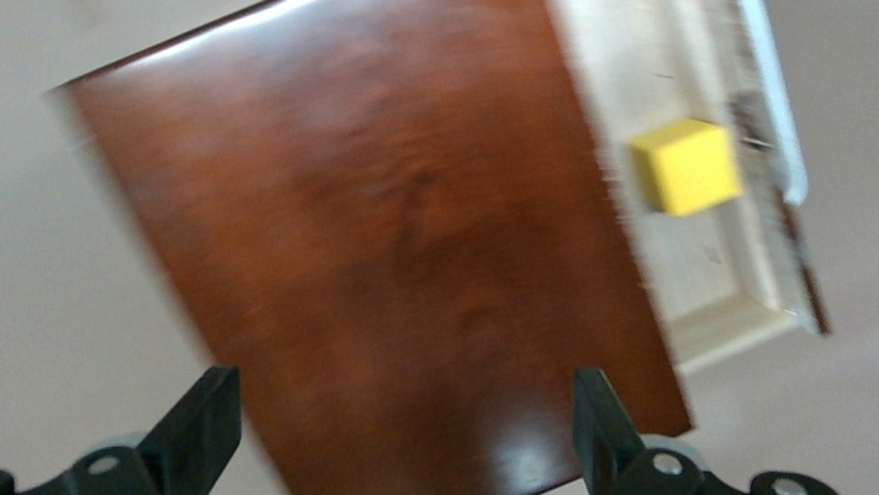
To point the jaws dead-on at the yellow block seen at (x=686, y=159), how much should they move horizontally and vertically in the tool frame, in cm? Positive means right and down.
17.4, -4.8

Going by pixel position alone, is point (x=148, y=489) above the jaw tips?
no

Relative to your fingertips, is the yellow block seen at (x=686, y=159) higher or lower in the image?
higher

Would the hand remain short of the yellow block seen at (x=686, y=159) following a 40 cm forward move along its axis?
no

